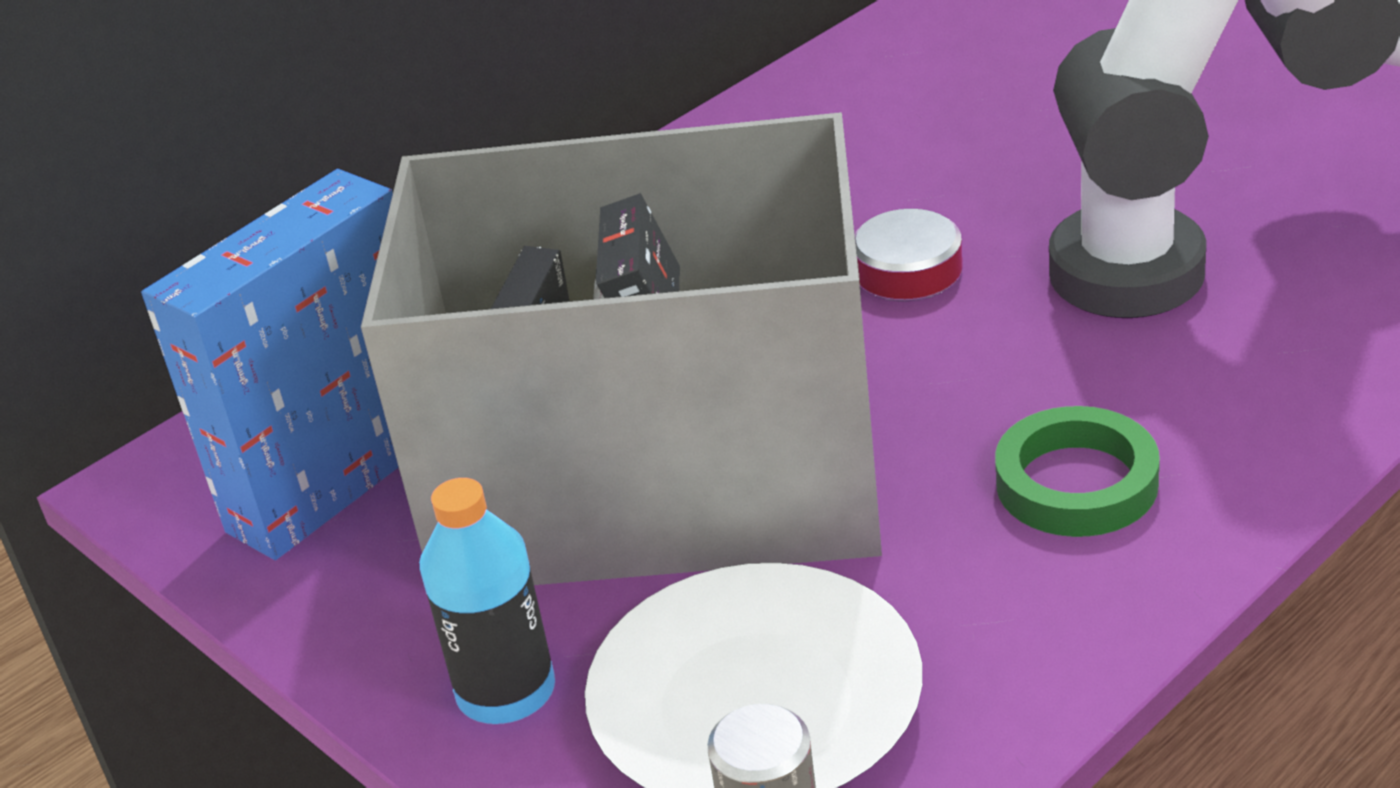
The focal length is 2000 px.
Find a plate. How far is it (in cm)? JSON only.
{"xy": [752, 658], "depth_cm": 124.6}
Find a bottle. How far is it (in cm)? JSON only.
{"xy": [485, 608], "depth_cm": 117.5}
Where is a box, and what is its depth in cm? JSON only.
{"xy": [633, 252], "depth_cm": 124.0}
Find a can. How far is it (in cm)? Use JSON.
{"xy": [908, 255], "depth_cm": 152.5}
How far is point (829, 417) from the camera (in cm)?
124.3
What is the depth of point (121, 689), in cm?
169.9
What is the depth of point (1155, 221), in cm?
146.4
